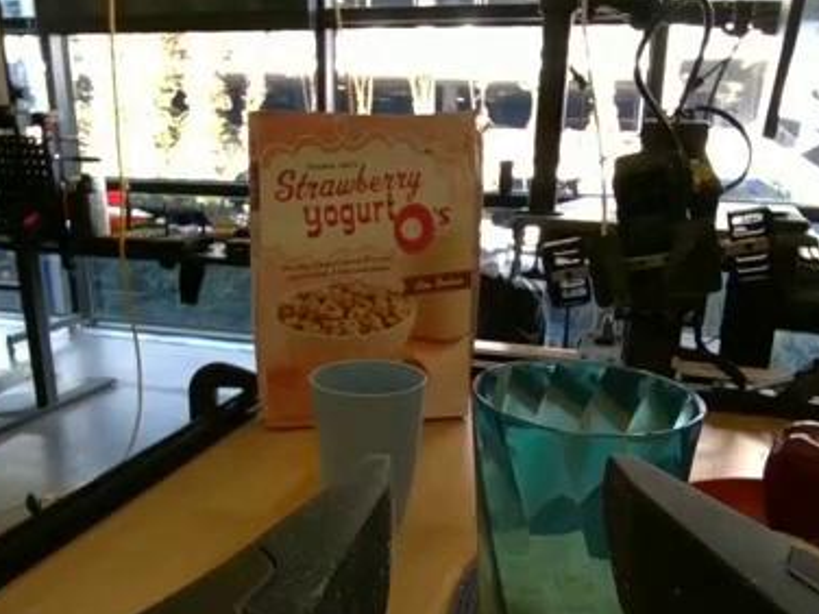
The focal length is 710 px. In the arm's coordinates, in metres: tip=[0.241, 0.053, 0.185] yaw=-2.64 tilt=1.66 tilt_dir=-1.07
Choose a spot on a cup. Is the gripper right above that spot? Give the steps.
Cup: at (353, 436)
Spot straight below the gripper: below the image
Offset right in the image ≈ -0.054 m
Offset up in the image ≈ 0.317 m
Image right, in the arm's axes = (cos(yaw), sin(yaw)) = (cos(-2.64), sin(-2.64)) = (-0.877, -0.481)
Image up, in the arm's axes = (-sin(yaw), cos(yaw)) = (0.481, -0.877)
Move = offset right · image right + offset up · image up = -0.054 · (-0.877, -0.481) + 0.317 · (0.481, -0.877) = (0.200, -0.252) m
New position = tip + move = (0.241, 0.053) + (0.200, -0.252) = (0.441, -0.199) m
Length of the move = √(0.200² + (-0.252)²) = 0.322 m
Lined up (within 0.02 m)? 0.322 ≥ 0.02, so no
